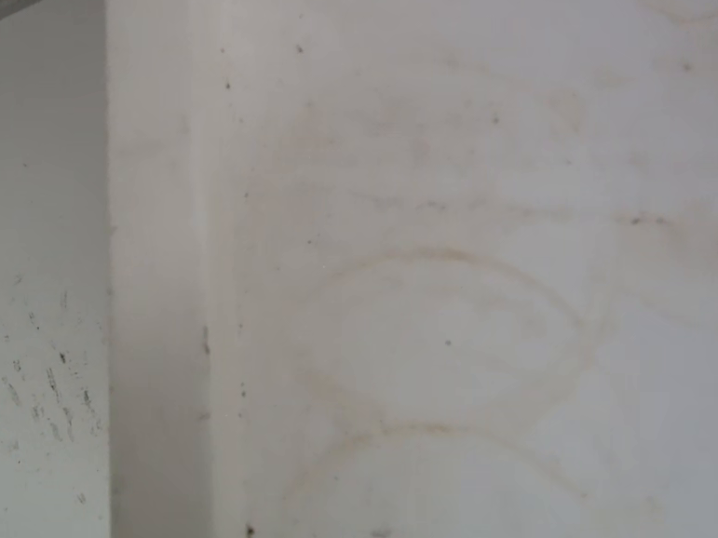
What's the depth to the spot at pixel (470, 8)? About 139 mm from the camera.
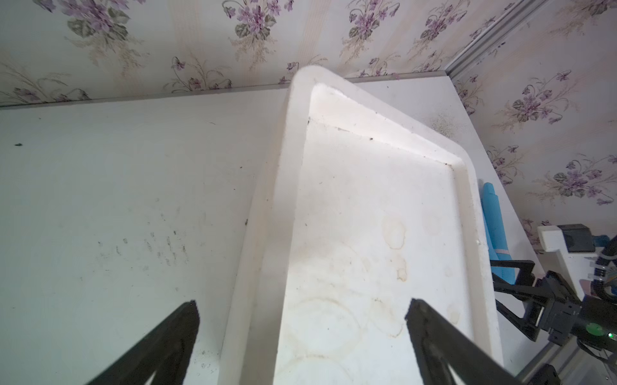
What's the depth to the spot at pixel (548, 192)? About 597 mm from the camera.
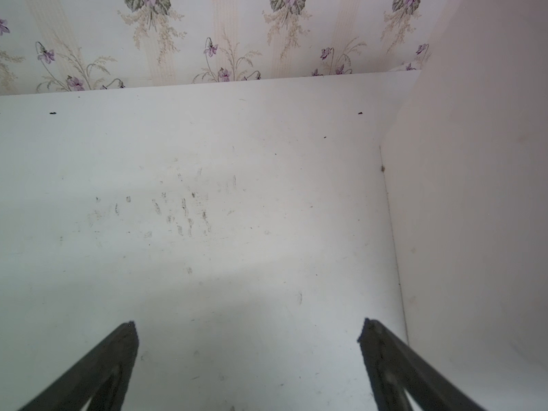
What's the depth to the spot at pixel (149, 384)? About 139 mm from the camera.
